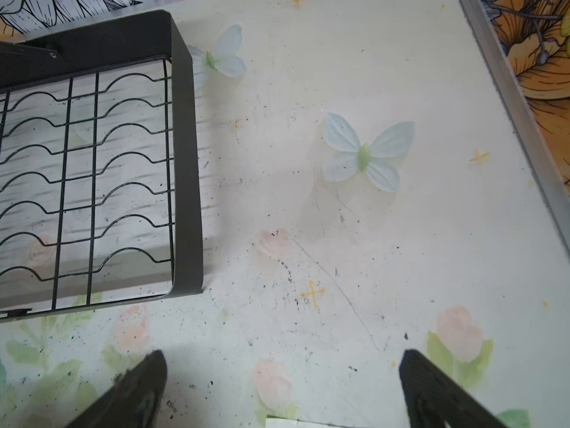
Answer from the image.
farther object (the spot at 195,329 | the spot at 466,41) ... spot at 466,41
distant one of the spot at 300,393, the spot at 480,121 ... spot at 480,121
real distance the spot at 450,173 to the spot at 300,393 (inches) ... 10.4
